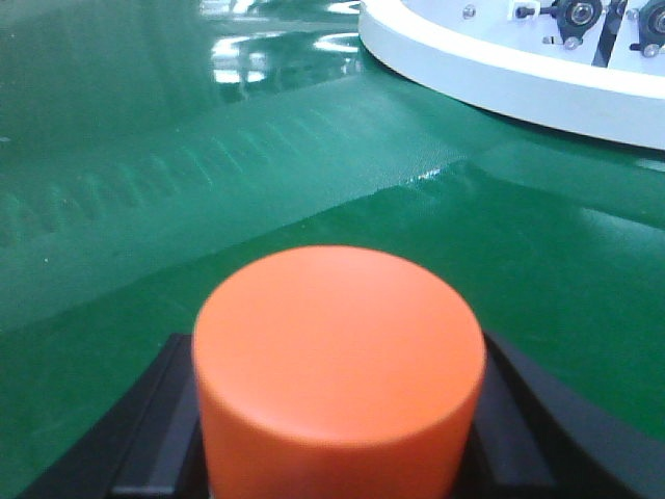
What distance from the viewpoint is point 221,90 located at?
17.36 inches

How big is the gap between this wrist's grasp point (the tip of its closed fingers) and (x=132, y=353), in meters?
0.118

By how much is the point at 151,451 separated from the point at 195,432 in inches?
0.45

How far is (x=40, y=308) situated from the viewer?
0.239 m

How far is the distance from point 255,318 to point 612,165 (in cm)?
30.5

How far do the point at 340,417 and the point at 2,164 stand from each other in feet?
1.040

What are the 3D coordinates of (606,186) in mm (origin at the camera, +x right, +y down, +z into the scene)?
(159, -27, 303)

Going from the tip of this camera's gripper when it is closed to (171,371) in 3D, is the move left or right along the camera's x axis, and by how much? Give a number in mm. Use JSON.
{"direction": "left", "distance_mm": 30}

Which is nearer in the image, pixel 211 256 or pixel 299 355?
pixel 299 355

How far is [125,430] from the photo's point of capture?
0.260 ft

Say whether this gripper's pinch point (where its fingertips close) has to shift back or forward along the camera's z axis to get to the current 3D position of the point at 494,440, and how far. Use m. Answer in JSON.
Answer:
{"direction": "back", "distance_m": 0.025}

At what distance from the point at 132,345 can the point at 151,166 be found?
165mm

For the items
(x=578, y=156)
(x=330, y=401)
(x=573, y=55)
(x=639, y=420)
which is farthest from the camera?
(x=573, y=55)

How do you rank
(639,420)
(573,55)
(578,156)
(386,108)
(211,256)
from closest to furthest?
(639,420) < (211,256) < (578,156) < (386,108) < (573,55)

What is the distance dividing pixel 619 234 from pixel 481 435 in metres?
0.217

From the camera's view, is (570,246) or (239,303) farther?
(570,246)

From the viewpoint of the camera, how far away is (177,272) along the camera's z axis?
0.839 ft

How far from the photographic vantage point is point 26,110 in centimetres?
38.7

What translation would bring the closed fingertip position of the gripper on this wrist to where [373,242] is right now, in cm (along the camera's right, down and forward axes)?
(2.1, -2.5, 14.5)

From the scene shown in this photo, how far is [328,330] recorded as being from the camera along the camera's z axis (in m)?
0.077

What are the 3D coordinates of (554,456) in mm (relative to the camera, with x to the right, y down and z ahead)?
(40, 41, 95)

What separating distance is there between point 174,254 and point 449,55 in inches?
9.45

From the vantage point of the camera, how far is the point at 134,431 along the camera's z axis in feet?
0.259

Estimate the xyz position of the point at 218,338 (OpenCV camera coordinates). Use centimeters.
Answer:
(-1.7, 1.6, 7.6)

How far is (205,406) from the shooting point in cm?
7.7

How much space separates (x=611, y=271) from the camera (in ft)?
0.820

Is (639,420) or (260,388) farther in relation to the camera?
(639,420)
